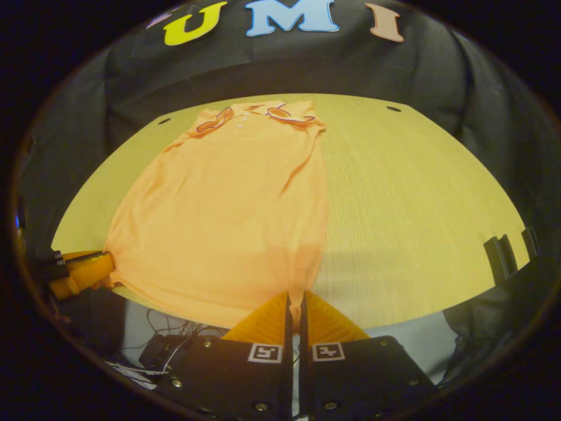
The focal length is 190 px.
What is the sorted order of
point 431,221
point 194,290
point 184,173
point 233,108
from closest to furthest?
point 194,290 < point 431,221 < point 184,173 < point 233,108

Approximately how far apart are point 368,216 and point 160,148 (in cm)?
45.7

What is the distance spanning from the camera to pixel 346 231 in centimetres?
18.3

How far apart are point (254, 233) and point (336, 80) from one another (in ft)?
2.387

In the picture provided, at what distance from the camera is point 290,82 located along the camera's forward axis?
1.850 feet

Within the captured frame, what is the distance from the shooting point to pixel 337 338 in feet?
0.239

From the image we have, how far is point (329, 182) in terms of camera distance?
0.233 m

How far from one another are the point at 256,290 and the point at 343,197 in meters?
0.152

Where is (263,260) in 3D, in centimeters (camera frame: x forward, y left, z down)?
(17.1, 1.7, 5.3)

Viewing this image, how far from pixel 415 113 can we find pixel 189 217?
0.753 m

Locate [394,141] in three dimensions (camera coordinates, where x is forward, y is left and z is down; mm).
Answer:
(301, -224, -159)

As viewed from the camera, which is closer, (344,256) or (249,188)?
(344,256)

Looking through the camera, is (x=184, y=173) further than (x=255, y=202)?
Yes

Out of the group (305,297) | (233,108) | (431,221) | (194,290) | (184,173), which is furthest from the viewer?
(233,108)

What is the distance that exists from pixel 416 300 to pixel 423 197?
0.517 feet

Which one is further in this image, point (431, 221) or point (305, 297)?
point (431, 221)

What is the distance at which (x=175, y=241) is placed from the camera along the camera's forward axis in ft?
0.621

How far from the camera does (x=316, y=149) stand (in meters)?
0.287

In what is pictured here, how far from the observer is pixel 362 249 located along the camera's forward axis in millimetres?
167

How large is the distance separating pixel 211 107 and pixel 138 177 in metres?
0.442

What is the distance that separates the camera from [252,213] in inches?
8.20

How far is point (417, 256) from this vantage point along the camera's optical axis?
0.152m

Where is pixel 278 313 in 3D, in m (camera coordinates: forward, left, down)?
(0.105, 0.003, 0.076)
